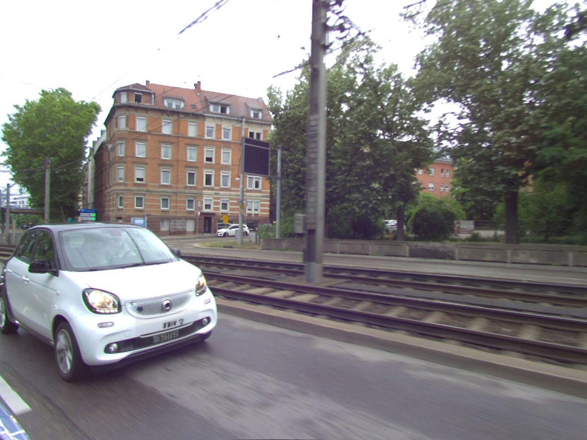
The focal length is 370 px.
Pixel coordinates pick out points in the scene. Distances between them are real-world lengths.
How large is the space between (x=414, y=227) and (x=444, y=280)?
59.3 feet

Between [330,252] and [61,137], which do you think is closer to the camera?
[330,252]

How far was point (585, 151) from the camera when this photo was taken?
1406 cm

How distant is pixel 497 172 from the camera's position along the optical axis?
1760 centimetres

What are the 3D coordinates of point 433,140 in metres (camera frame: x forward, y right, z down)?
(21.38, 8.03, -4.43)

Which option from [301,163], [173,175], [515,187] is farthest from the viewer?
[173,175]

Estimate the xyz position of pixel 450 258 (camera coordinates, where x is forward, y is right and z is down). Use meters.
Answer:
(17.84, 7.49, 1.80)

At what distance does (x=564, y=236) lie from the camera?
22949 millimetres

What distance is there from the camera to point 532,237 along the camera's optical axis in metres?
21.6

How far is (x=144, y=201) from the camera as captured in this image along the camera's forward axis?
4810 cm

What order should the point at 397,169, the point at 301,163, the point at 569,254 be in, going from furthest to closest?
the point at 301,163
the point at 397,169
the point at 569,254

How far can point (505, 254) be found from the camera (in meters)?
16.4

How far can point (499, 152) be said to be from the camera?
16.8 m

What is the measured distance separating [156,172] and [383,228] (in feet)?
108

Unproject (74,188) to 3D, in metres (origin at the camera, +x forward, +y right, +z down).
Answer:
(54.99, -33.82, -4.73)

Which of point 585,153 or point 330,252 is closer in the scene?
point 585,153

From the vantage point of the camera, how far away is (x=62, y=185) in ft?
175

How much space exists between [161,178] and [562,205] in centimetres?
4325

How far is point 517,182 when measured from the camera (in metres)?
19.0

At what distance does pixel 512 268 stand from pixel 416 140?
37.6 ft

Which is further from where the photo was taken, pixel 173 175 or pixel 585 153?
pixel 173 175

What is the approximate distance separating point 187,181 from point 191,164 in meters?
2.37

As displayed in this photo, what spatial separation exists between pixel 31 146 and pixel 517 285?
61618 mm
